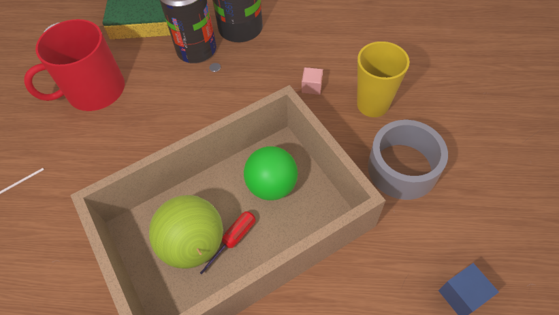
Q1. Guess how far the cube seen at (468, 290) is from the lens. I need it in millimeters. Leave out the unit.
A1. 484

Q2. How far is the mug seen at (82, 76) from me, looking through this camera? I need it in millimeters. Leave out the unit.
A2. 615

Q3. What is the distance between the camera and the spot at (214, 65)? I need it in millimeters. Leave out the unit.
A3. 713

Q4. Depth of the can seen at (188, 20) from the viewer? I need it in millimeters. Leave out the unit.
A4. 638

